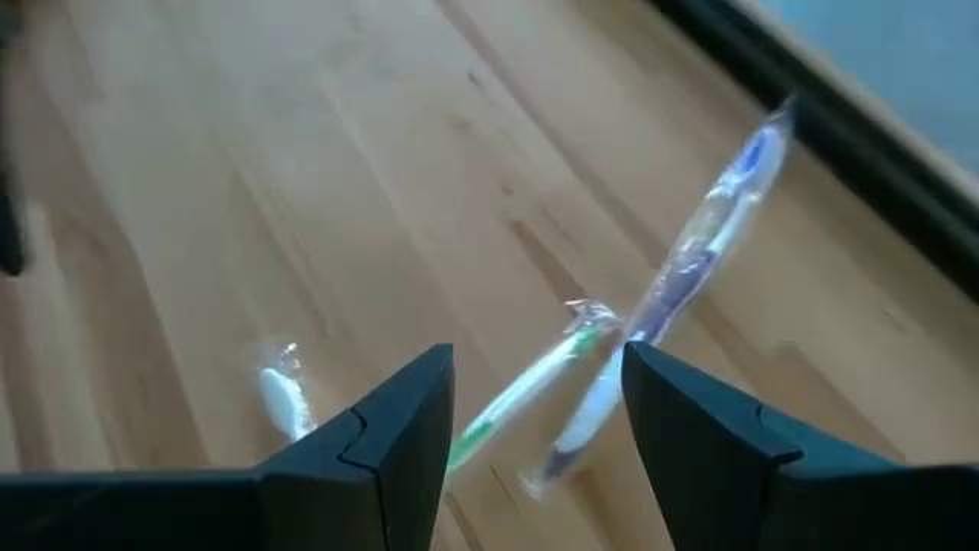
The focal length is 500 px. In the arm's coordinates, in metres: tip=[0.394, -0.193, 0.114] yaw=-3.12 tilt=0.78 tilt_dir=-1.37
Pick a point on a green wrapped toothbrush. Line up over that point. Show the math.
Green wrapped toothbrush: at (526, 381)
Going straight down, the gripper lands at: (569, 422)
Gap right in the image ≈ -0.018 m
Gap up in the image ≈ 0.017 m
Image right, in the arm's axes = (cos(yaw), sin(yaw)) = (cos(-3.12), sin(-3.12)) = (-1.000, -0.022)
Image up, in the arm's axes = (-sin(yaw), cos(yaw)) = (0.022, -1.000)
Move = gap right × image right + gap up × image up = -0.018 × (-1.000, -0.022) + 0.017 × (0.022, -1.000) = (0.018, -0.017) m
Target = tip + move = (0.394, -0.193) + (0.018, -0.017) = (0.412, -0.210) m
Length of the move = √(0.018² + (-0.017)²) = 0.025 m
Lined up before the move (within 0.02 m)? 0.025 ≥ 0.02, so no
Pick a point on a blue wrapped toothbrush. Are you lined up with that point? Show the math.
Blue wrapped toothbrush: at (696, 251)
Going straight down, the gripper lands at: (569, 422)
Gap right in the image ≈ 0.062 m
Gap up in the image ≈ 0.074 m
Image right, in the arm's axes = (cos(yaw), sin(yaw)) = (cos(-3.12), sin(-3.12)) = (-1.000, -0.022)
Image up, in the arm's axes = (-sin(yaw), cos(yaw)) = (0.022, -1.000)
Move = gap right × image right + gap up × image up = 0.062 × (-1.000, -0.022) + 0.074 × (0.022, -1.000) = (-0.060, -0.075) m
Target = tip + move = (0.394, -0.193) + (-0.060, -0.075) = (0.334, -0.268) m
Length of the move = √((-0.060)² + (-0.075)²) = 0.096 m
Lined up (within 0.02 m)? 0.096 ≥ 0.02, so no
